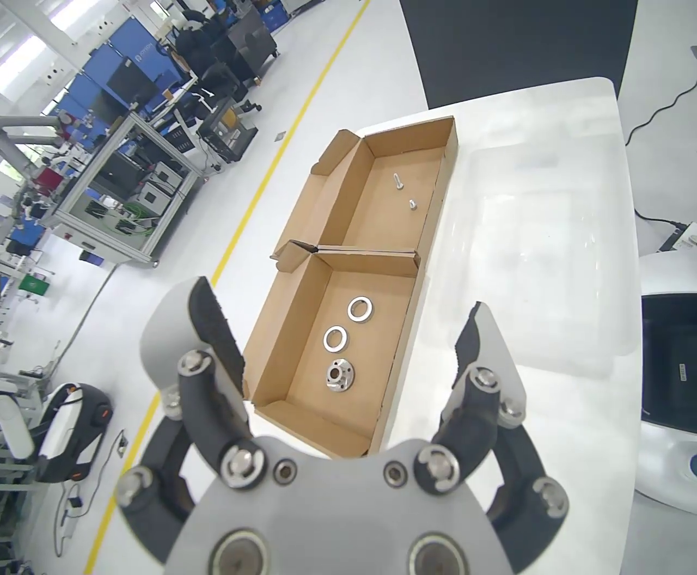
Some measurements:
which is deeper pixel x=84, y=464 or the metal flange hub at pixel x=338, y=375 pixel x=84, y=464
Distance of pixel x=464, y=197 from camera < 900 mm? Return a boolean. true
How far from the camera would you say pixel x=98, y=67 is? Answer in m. 3.673 m
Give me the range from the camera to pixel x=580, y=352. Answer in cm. 31.7 cm
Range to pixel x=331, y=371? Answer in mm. 473 mm
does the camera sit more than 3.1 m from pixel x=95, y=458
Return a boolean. false
